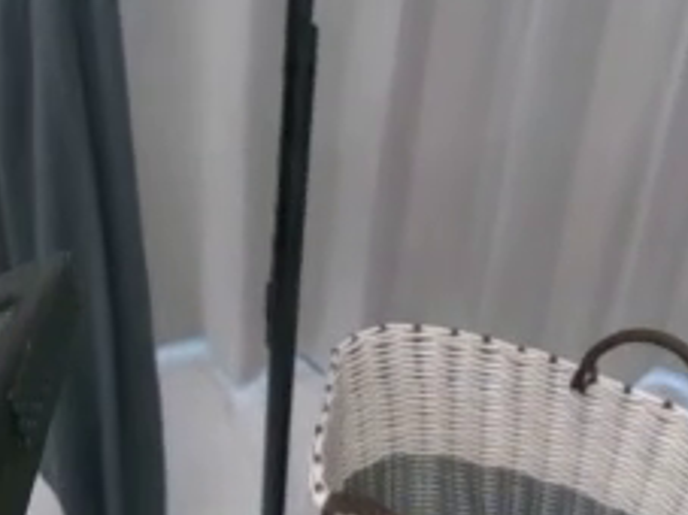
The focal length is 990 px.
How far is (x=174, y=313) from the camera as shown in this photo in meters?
1.586

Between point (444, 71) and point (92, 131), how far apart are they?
848 mm

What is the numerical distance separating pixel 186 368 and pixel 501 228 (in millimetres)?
556

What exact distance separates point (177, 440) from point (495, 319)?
54.4 cm

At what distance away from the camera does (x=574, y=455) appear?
36.25 inches

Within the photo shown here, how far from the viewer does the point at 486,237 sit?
1.500 metres

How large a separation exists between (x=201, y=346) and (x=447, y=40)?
646 millimetres

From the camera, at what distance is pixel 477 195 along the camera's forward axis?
1468 mm

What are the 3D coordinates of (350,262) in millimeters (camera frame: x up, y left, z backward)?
(-8, -8, -1489)

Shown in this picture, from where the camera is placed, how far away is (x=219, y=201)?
1.462 m

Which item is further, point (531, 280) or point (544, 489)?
point (531, 280)

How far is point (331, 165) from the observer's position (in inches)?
56.05

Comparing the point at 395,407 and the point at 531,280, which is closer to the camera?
the point at 395,407

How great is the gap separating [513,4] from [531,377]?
61.0 cm

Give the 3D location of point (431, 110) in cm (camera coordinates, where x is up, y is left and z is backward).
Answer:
(20.8, -12.4, -139.7)

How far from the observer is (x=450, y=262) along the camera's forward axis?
1.536 m

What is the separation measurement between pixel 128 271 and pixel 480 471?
0.498 metres

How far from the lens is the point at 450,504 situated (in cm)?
101.7

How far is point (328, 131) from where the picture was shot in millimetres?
1394

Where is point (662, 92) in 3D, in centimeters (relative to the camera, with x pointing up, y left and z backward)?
(23.2, -44.7, -137.4)
